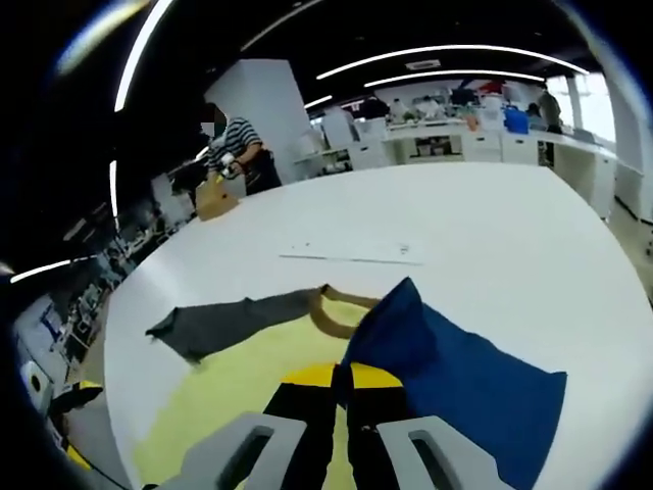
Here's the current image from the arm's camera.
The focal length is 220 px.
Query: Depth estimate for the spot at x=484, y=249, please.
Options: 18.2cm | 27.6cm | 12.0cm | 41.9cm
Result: 27.6cm
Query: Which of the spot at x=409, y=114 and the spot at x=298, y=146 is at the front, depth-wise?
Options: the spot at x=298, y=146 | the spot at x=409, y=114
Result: the spot at x=298, y=146
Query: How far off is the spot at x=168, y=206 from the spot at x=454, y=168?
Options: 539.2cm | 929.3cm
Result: 539.2cm
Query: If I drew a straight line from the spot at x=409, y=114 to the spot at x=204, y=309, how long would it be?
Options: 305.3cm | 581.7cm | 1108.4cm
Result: 581.7cm
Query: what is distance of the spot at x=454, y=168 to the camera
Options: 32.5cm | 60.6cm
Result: 60.6cm
